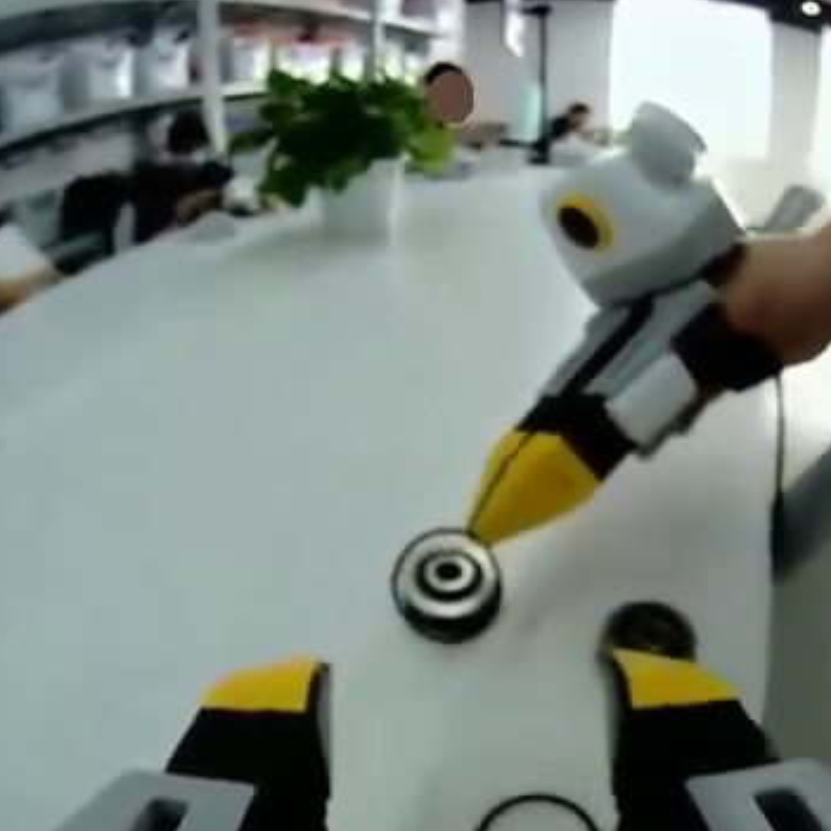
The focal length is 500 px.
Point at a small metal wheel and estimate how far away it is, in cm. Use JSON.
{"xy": [446, 583], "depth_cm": 20.9}
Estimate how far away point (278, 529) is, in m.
0.26
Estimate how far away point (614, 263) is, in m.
0.20
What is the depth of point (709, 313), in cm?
16.7
